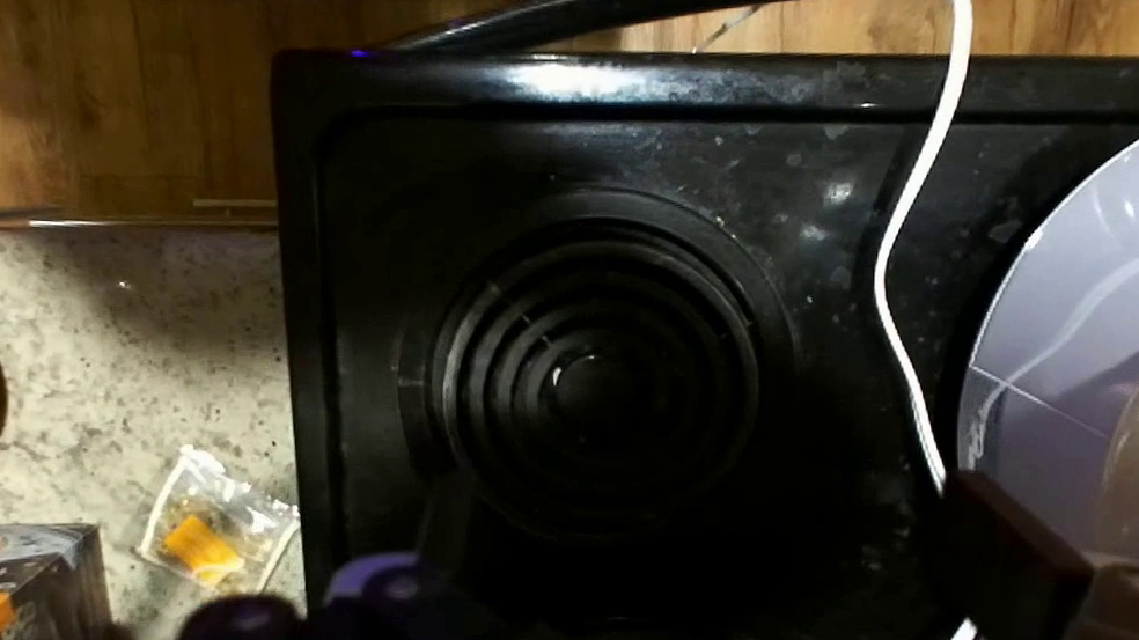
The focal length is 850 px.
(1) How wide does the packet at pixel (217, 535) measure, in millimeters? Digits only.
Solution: 73
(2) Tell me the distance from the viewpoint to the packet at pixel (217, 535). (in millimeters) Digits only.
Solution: 462
